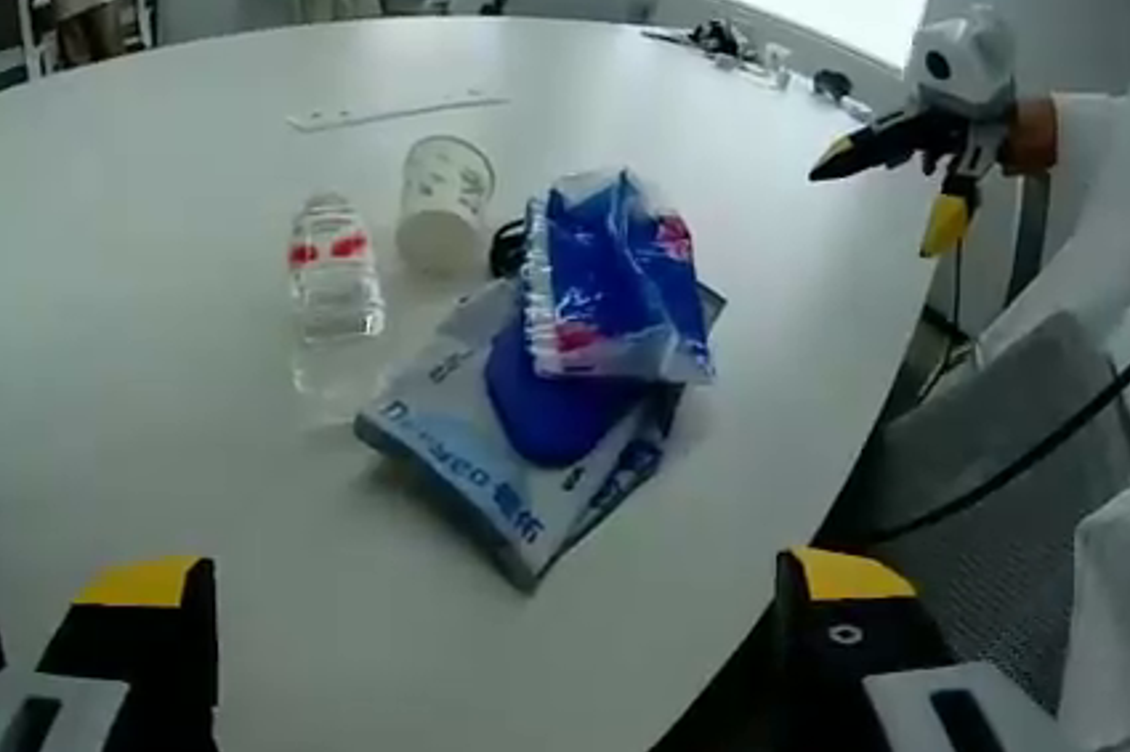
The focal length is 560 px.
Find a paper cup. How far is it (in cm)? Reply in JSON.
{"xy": [445, 174], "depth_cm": 36.6}
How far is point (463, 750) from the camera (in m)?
0.156
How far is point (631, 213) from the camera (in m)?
0.345
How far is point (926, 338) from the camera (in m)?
1.747
